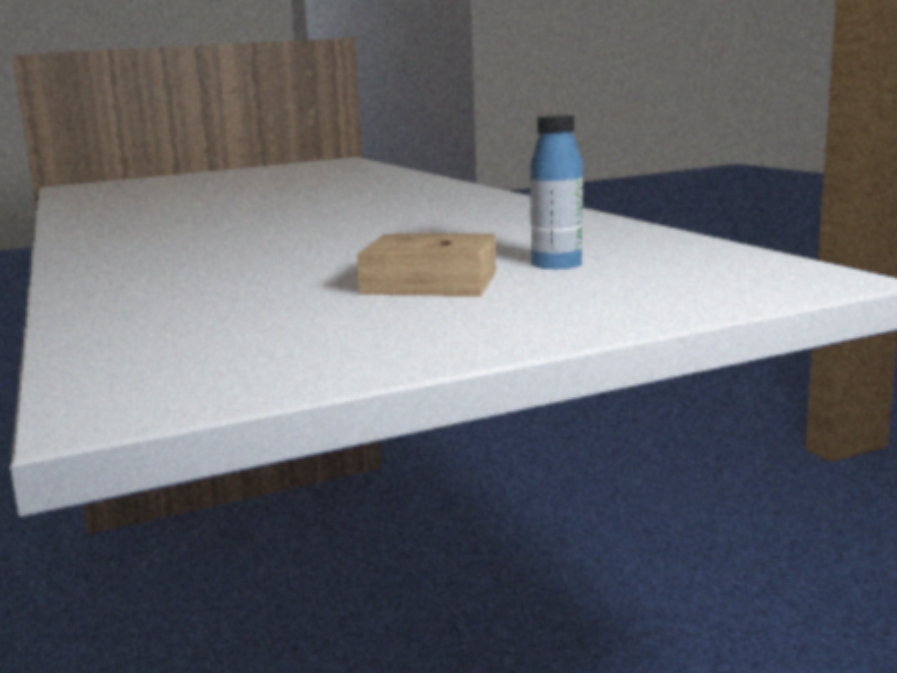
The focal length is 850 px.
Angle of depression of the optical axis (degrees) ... 18
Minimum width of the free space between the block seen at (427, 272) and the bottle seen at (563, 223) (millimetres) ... 36
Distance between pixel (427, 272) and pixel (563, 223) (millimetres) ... 133
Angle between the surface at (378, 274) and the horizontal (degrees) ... 90
